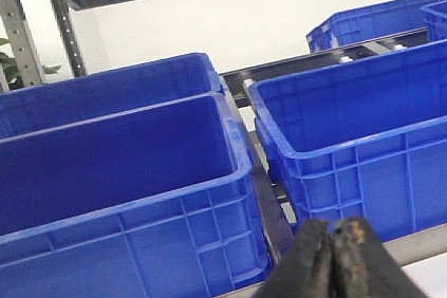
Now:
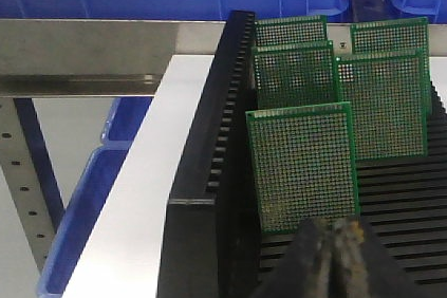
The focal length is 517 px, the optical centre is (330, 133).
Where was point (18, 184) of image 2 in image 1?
out of view
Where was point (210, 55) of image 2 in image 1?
out of view
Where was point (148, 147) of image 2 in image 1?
out of view
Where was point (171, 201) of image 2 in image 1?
out of view
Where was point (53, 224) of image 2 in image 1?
out of view
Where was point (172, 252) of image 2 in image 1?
out of view
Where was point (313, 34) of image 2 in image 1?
out of view
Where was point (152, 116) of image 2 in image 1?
out of view
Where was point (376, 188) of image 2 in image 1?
out of view
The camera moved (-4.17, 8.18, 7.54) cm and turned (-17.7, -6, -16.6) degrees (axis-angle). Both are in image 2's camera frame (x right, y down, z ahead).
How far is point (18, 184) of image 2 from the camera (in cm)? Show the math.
Same point in image 1: out of view, so can't triangulate
Depth ~ 80.5 cm
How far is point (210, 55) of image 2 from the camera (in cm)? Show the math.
Same point in image 1: out of view, so can't triangulate
Depth ~ 56.9 cm
